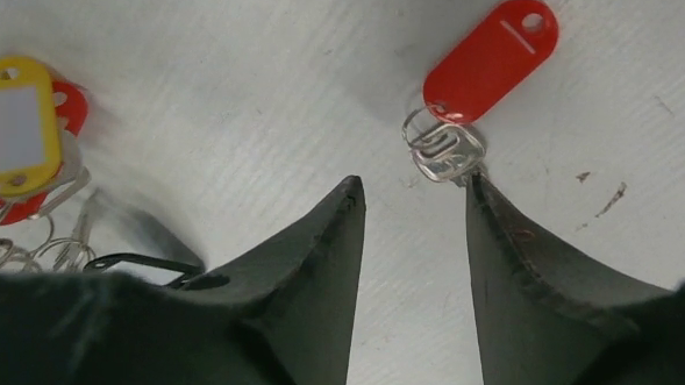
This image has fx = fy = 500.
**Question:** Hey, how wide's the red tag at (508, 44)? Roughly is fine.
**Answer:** Just about 22 mm.

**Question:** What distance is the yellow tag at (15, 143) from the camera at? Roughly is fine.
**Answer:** Approximately 153 mm.

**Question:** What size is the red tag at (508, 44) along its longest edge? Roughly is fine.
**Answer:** My estimate is 48 mm.

